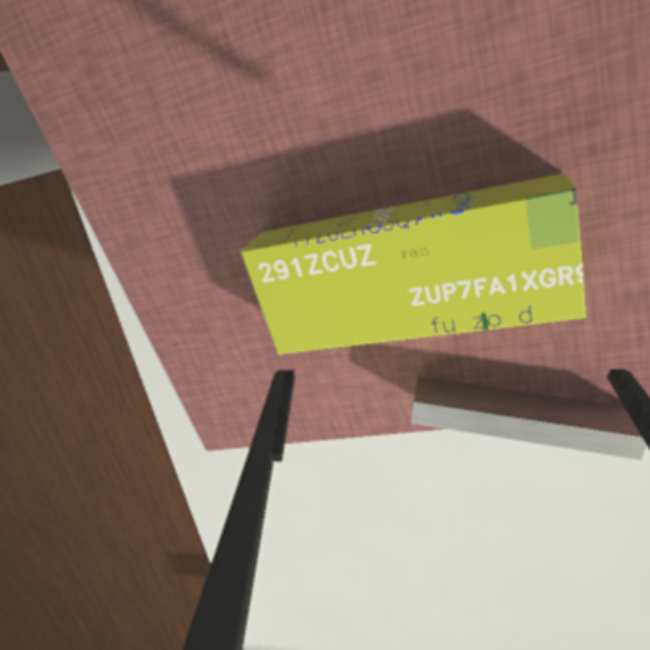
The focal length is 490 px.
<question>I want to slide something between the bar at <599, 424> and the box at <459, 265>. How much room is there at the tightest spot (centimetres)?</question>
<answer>4cm.</answer>
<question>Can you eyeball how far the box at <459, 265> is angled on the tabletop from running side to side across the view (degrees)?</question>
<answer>16°.</answer>
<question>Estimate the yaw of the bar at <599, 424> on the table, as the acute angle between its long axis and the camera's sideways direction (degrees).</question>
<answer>0°.</answer>
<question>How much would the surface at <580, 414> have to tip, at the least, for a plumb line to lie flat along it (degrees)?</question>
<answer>0°.</answer>
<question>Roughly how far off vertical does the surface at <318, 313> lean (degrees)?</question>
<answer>90°.</answer>
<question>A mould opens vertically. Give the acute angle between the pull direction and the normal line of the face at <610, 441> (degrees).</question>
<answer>2°.</answer>
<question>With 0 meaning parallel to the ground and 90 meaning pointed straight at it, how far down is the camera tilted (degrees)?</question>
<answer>57°.</answer>
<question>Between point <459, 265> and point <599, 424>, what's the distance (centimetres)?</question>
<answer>12cm.</answer>
